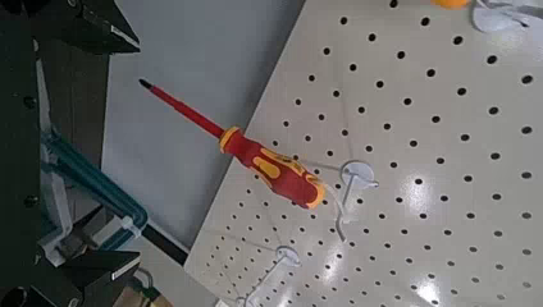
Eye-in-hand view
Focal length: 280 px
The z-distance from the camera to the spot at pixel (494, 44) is 8.1 in.
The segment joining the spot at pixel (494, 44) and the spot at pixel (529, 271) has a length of 8.6 in.
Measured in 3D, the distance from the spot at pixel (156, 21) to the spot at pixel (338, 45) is 9.7 in.
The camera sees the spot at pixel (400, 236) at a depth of 12.1 in.
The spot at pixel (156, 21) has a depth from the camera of 14.1 in.
